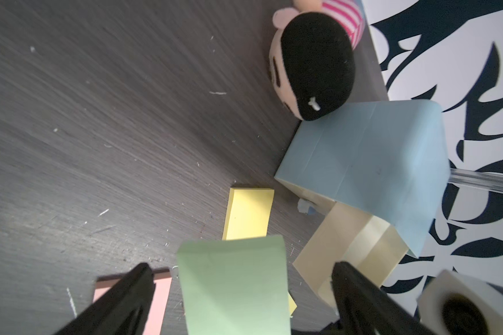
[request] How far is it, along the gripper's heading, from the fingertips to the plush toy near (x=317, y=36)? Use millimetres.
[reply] About 159mm
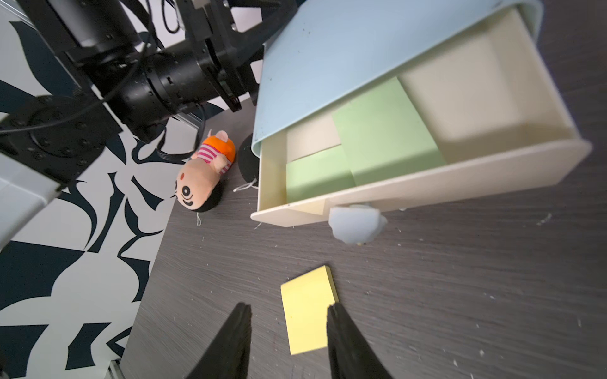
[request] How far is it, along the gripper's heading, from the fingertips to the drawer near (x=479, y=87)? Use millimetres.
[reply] About 94mm
